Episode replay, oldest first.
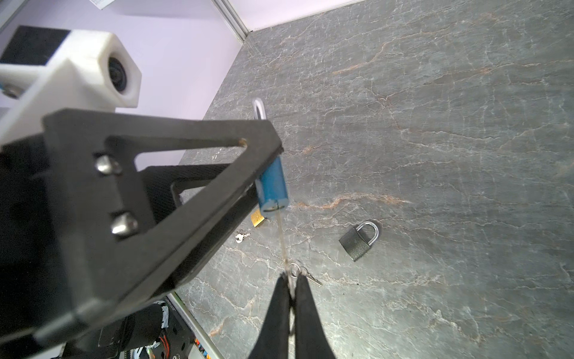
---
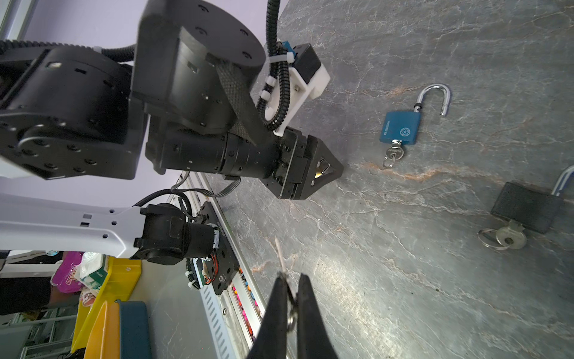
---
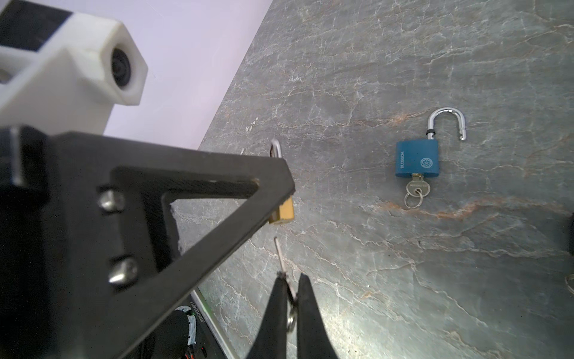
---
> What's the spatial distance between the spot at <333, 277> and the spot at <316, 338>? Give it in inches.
The 3D distance between the spot at <333, 277> and the spot at <316, 338> comes to 7.3 inches.
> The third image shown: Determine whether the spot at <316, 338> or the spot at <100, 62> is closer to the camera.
Out of the spot at <316, 338> and the spot at <100, 62>, closest to the camera is the spot at <316, 338>.
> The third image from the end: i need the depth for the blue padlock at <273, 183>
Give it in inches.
Relative to the camera, the blue padlock at <273, 183> sits at a depth of 3.7 inches.
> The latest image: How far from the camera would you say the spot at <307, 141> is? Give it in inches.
Measured from the camera, the spot at <307, 141> is 12.2 inches away.
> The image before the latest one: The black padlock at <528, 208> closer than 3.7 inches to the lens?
No.
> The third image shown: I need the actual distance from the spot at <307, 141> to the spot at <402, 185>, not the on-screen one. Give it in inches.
The spot at <402, 185> lies at a distance from the spot at <307, 141> of about 5.7 inches.
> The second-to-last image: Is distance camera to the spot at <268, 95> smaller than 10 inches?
Yes.
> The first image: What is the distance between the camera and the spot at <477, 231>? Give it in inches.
The range from the camera to the spot at <477, 231> is 8.6 inches.
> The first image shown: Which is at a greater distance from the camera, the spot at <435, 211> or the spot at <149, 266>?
Checking the spot at <435, 211> against the spot at <149, 266>, the farther from the camera turns out to be the spot at <435, 211>.
